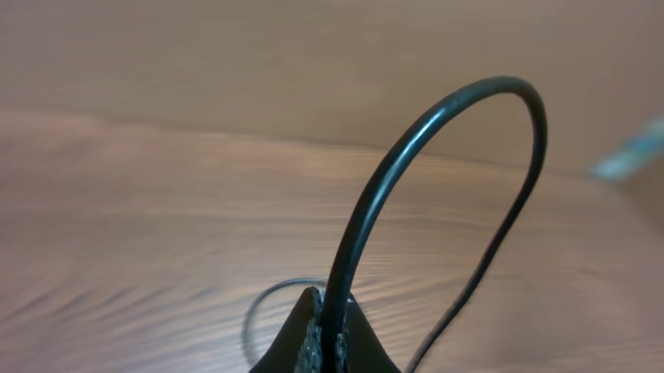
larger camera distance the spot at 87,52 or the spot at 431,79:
The spot at 431,79
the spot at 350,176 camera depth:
53.9 centimeters
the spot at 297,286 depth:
38.2 centimeters
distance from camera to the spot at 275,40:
43.3 centimeters
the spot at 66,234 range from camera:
33.6 centimeters
